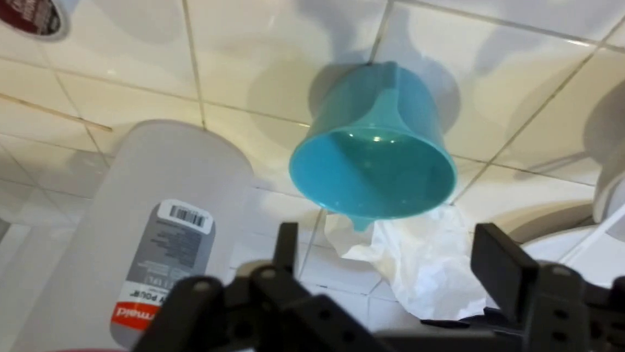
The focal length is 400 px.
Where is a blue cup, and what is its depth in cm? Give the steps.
Pixel: (372, 168)
Opposite edges: (342, 78), (388, 218)
Span in pixels = sqrt((388 - 342)^2 + (218 - 78)^2) = 147 px
Actual span: about 9.7 cm
Depth = focal length * actual span / span in pixels = 400 * 9.7 / 147 = 26.4 cm
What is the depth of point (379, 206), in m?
0.277
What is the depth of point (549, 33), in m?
0.207
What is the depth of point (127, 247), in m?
0.263
